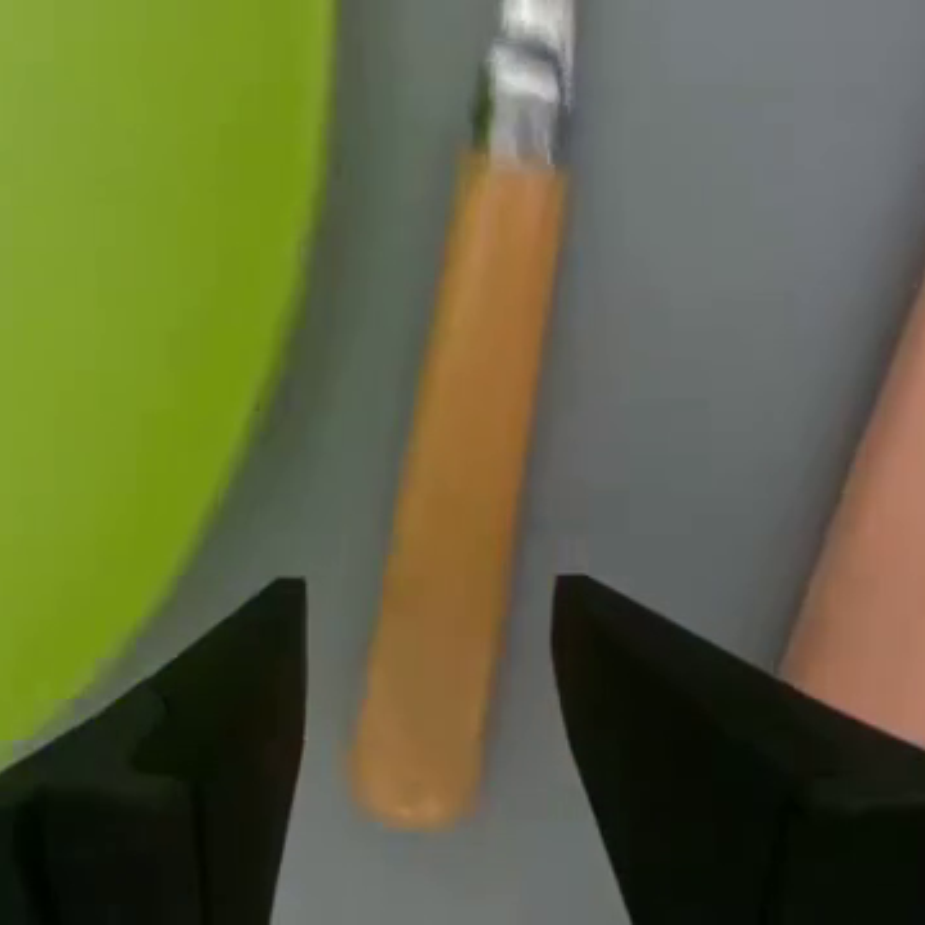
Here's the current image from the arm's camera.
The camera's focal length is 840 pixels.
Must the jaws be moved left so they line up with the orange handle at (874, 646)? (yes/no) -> no
